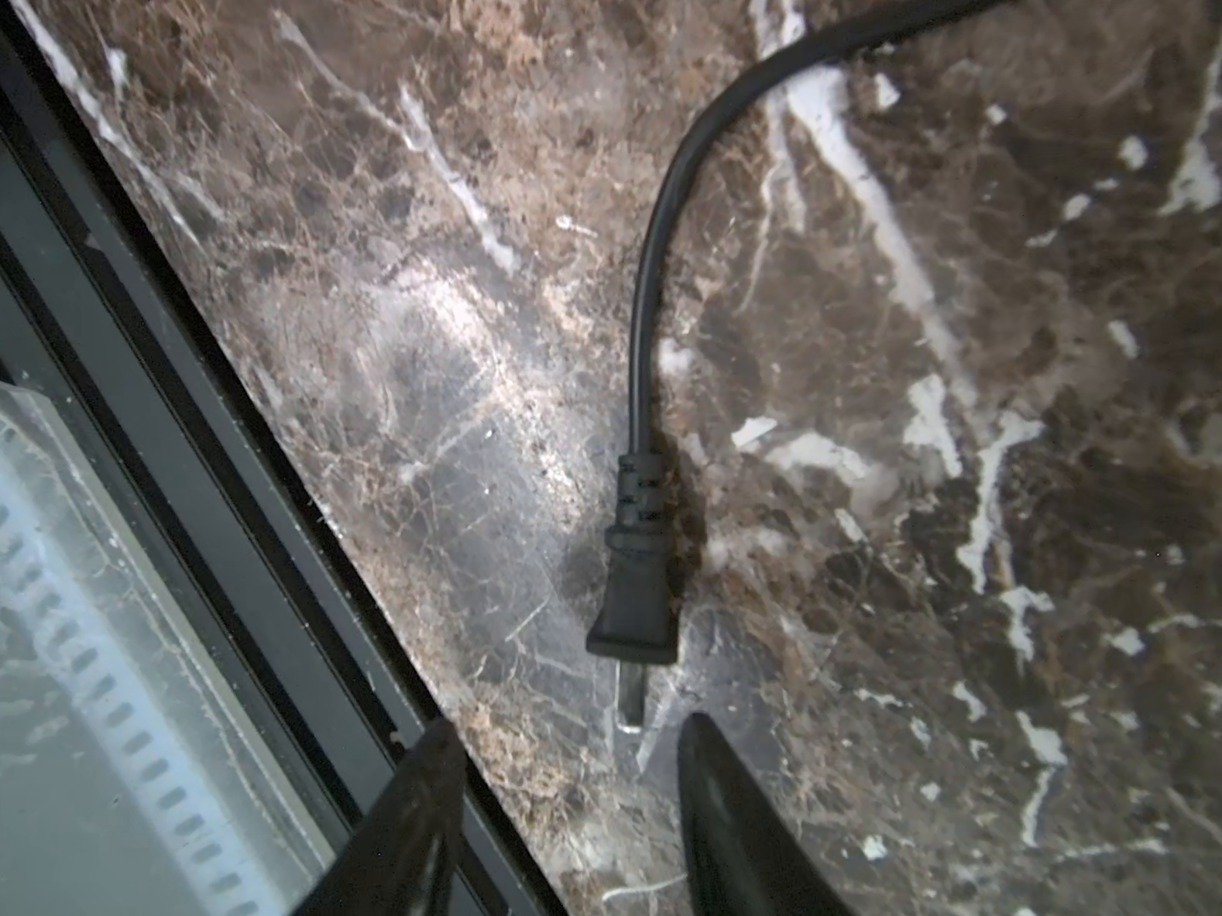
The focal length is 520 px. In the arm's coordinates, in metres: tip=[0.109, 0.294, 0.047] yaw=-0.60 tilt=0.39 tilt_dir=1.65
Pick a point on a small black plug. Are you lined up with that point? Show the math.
Small black plug: pixel (634, 631)
Spot straight below the gripper: (596, 674)
Gap right in the picture ≈ 0.008 m
Gap up in the picture ≈ 0.011 m
Picture right, in the arm's axes = (cos(yaw), sin(yaw)) = (cos(-0.60), sin(-0.60)) = (0.825, -0.565)
Picture up, in the arm's axes = (-sin(yaw), cos(yaw)) = (0.565, 0.825)
Move = gap right · picture right + gap up · picture up = 0.008 · (0.825, -0.565) + 0.011 · (0.565, 0.825) = (0.013, 0.005) m
New position = tip + move = (0.109, 0.294) + (0.013, 0.005) = (0.122, 0.299) m
Length of the move = √(0.013² + 0.005²) = 0.014 m
Lined up (within 0.02 m)? 0.014 < 0.02, so yes
